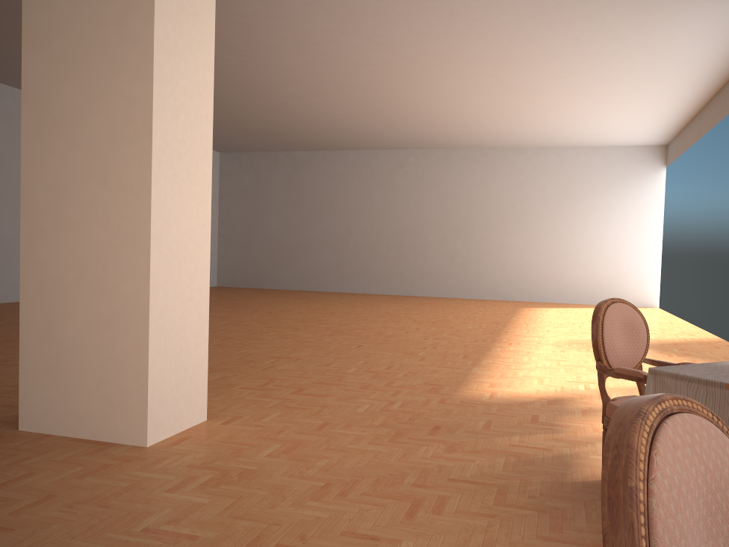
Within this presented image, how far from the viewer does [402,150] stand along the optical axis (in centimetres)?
1819

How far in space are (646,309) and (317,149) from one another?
9.52 meters

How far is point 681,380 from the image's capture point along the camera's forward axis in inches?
105

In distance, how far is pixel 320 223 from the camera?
1890 cm

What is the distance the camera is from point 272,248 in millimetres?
19346

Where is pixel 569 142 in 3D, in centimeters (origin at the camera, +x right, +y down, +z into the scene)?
(503, -321, 1635)

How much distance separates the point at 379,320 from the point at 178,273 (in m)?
7.49

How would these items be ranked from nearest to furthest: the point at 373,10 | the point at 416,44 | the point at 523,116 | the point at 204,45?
the point at 204,45 → the point at 373,10 → the point at 416,44 → the point at 523,116

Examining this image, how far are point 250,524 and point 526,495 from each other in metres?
1.31

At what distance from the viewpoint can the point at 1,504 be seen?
2.81 meters

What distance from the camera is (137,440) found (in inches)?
146

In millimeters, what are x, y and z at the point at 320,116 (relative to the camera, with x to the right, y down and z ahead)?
(-944, -3333, 14088)

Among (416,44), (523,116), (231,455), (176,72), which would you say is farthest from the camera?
(523,116)

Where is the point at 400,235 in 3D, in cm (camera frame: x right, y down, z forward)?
(100, -106, 1825)

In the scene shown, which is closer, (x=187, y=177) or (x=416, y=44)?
(x=187, y=177)

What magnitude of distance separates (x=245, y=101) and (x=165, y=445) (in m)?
10.2

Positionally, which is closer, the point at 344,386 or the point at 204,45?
the point at 204,45

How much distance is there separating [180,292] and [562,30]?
6529 millimetres

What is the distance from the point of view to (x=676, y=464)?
0.88 m

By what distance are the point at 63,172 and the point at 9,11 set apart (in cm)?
587

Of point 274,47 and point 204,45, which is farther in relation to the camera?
point 274,47

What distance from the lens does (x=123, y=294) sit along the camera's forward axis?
146 inches

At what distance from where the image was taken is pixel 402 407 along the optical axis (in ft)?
16.0
